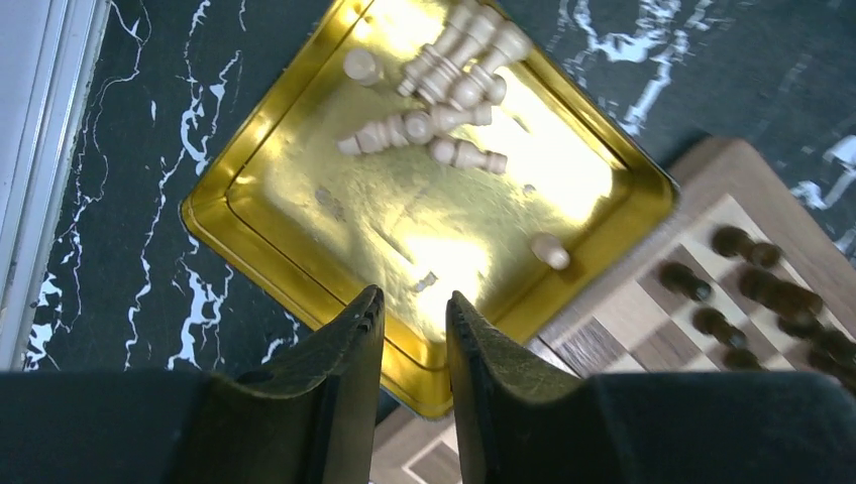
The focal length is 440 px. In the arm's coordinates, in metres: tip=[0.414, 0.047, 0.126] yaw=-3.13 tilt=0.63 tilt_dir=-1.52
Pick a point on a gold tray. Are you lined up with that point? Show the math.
Gold tray: pixel (328, 222)
Where the gripper would land if it went straight down: (421, 231)
Offset right in the picture ≈ -0.053 m
Offset up in the picture ≈ 0.005 m
Picture right, in the arm's axes = (cos(yaw), sin(yaw)) = (cos(-3.13), sin(-3.13)) = (-1.000, -0.012)
Picture up, in the arm's axes = (-sin(yaw), cos(yaw)) = (0.012, -1.000)
Move = offset right × picture right + offset up × picture up = -0.053 × (-1.000, -0.012) + 0.005 × (0.012, -1.000) = (0.053, -0.004) m
Goal = tip + move = (0.414, 0.047) + (0.053, -0.004) = (0.467, 0.043) m
Distance to move = √(0.053² + (-0.004)²) = 0.053 m
Lined up (within 0.02 m)? 0.053 ≥ 0.02, so no
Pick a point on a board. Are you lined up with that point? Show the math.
Board: pixel (622, 330)
Where the gripper would land if it went straight down: (421, 231)
Offset right in the picture ≈ 0.111 m
Offset up in the picture ≈ -0.050 m
Picture right, in the arm's axes = (cos(yaw), sin(yaw)) = (cos(-3.13), sin(-3.13)) = (-1.000, -0.012)
Picture up, in the arm's axes = (-sin(yaw), cos(yaw)) = (0.012, -1.000)
Move = offset right × picture right + offset up × picture up = 0.111 × (-1.000, -0.012) + (-0.050) × (0.012, -1.000) = (-0.112, 0.049) m
Goal = tip + move = (0.414, 0.047) + (-0.112, 0.049) = (0.302, 0.096) m
Distance to move = √((-0.112)² + 0.049²) = 0.122 m
Lined up (within 0.02 m)? 0.122 ≥ 0.02, so no
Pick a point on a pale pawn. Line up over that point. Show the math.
Pale pawn: pixel (453, 151)
Where the gripper would land if it went straight down: (421, 231)
Offset right in the picture ≈ 0.017 m
Offset up in the picture ≈ 0.045 m
Picture right, in the arm's axes = (cos(yaw), sin(yaw)) = (cos(-3.13), sin(-3.13)) = (-1.000, -0.012)
Picture up, in the arm's axes = (-sin(yaw), cos(yaw)) = (0.012, -1.000)
Move = offset right × picture right + offset up × picture up = 0.017 × (-1.000, -0.012) + 0.045 × (0.012, -1.000) = (-0.016, -0.045) m
Goal = tip + move = (0.414, 0.047) + (-0.016, -0.045) = (0.398, 0.002) m
Distance to move = √((-0.016)² + (-0.045)²) = 0.048 m
Lined up to begin with (within 0.02 m)? 0.048 ≥ 0.02, so no
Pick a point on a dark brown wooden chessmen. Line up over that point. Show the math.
Dark brown wooden chessmen: pixel (732, 244)
Where the gripper would land if it went straight down: (421, 231)
Offset right in the picture ≈ 0.156 m
Offset up in the picture ≈ 0.001 m
Picture right, in the arm's axes = (cos(yaw), sin(yaw)) = (cos(-3.13), sin(-3.13)) = (-1.000, -0.012)
Picture up, in the arm's axes = (-sin(yaw), cos(yaw)) = (0.012, -1.000)
Move = offset right × picture right + offset up × picture up = 0.156 × (-1.000, -0.012) + 0.001 × (0.012, -1.000) = (-0.156, -0.003) m
Goal = tip + move = (0.414, 0.047) + (-0.156, -0.003) = (0.258, 0.044) m
Distance to move = √((-0.156)² + (-0.003)²) = 0.156 m
Lined up to begin with (within 0.02 m)? 0.156 ≥ 0.02, so no
